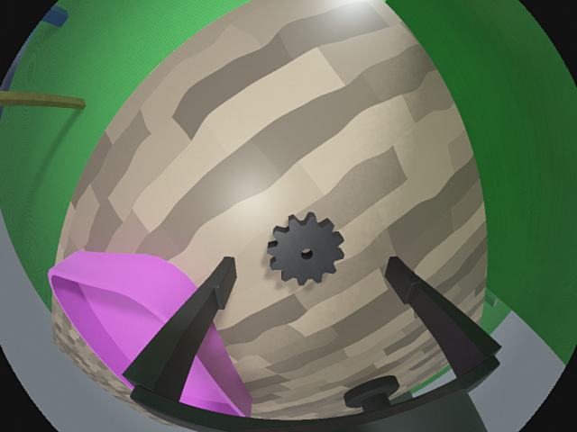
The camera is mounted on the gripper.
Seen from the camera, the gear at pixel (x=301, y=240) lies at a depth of 11.1cm.
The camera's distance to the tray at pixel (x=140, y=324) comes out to 14.1cm.
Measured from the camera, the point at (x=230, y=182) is 10.9cm away.
